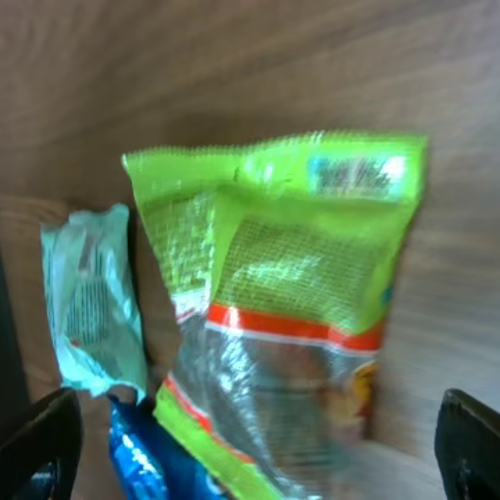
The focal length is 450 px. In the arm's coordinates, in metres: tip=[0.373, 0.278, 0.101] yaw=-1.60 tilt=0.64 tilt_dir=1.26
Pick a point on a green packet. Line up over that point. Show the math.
Green packet: at (278, 215)
Spot straight below the gripper: (419, 276)
Error right in the image ≈ -0.051 m
Error up in the image ≈ 0.023 m
Image right, in the arm's axes = (cos(yaw), sin(yaw)) = (cos(-1.60), sin(-1.60)) = (-0.029, -1.000)
Image up, in the arm's axes = (-sin(yaw), cos(yaw)) = (1.000, -0.029)
Move = error right × image right + error up × image up = -0.051 × (-0.029, -1.000) + 0.023 × (1.000, -0.029) = (0.024, 0.050) m
Target = tip + move = (0.373, 0.278) + (0.024, 0.050) = (0.397, 0.328) m
Length of the move = √(0.024² + 0.050²) = 0.055 m
Lined up already (within 0.02 m)? 0.055 ≥ 0.02, so no
